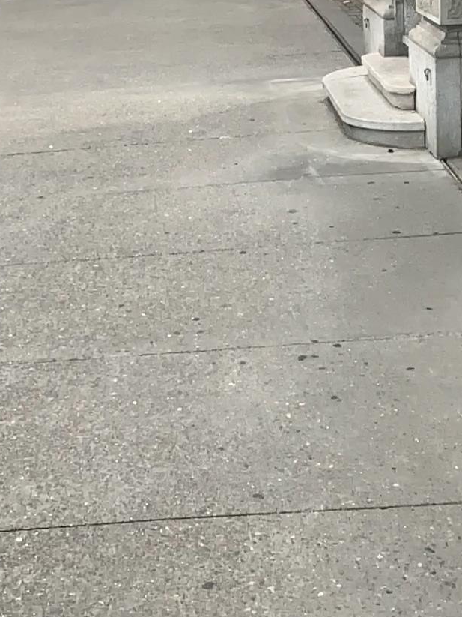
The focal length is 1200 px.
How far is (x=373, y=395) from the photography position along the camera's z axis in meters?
3.86

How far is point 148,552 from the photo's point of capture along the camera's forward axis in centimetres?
309

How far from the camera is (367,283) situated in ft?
15.9

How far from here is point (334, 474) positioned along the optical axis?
341 centimetres

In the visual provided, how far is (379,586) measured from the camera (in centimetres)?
291

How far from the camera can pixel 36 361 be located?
429cm
